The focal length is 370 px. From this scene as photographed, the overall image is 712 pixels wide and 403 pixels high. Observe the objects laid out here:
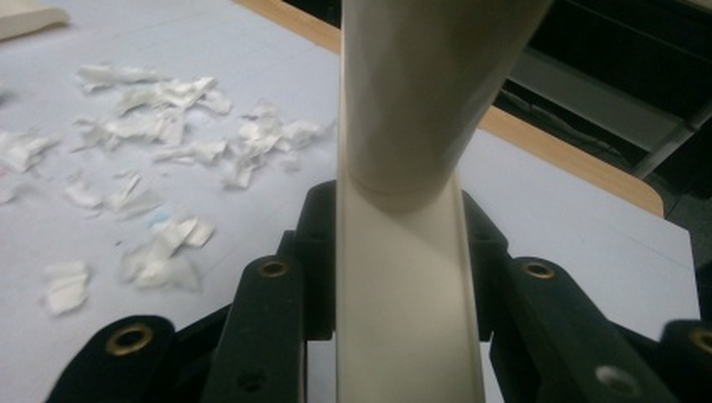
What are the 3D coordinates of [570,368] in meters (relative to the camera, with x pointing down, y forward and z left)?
(0.023, 0.050, -0.030)

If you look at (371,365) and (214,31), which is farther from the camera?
(214,31)

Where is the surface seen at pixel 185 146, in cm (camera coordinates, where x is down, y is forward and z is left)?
(-4.0, 25.8, 12.0)

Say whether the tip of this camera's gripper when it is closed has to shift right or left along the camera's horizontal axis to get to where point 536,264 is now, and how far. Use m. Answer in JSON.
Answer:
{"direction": "right", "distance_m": 0.028}

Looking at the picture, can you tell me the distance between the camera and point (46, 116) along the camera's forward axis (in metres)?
0.248

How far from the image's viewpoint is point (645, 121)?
4.424 ft

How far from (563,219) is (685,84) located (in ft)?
4.564

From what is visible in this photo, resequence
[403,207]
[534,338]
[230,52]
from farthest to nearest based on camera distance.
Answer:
[230,52]
[403,207]
[534,338]

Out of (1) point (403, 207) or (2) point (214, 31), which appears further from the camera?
(2) point (214, 31)

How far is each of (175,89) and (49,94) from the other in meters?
0.083

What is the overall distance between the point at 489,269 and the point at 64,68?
35.1cm

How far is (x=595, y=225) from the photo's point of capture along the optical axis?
0.987 ft

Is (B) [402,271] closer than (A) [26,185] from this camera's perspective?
Yes

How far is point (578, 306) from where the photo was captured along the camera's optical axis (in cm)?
6.2

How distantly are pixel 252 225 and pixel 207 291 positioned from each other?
0.162ft

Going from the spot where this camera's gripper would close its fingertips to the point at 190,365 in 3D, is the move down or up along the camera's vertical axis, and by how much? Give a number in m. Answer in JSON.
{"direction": "down", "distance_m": 0.020}

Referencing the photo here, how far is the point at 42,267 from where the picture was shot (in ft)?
0.595

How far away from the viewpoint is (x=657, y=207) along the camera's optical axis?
14.84 inches

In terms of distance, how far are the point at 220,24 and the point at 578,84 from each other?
4.743 ft

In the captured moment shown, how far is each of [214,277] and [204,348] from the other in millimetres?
141

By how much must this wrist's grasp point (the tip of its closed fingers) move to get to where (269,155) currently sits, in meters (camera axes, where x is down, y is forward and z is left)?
(-0.043, 0.159, 0.072)

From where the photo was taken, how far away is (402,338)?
70mm

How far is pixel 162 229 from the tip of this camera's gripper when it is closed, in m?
0.156

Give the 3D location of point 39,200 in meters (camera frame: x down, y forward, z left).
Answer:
(-0.001, 0.205, 0.179)

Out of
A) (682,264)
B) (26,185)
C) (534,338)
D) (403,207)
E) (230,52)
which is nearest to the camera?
(534,338)

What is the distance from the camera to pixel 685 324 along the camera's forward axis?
0.061 m

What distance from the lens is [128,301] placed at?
0.591ft
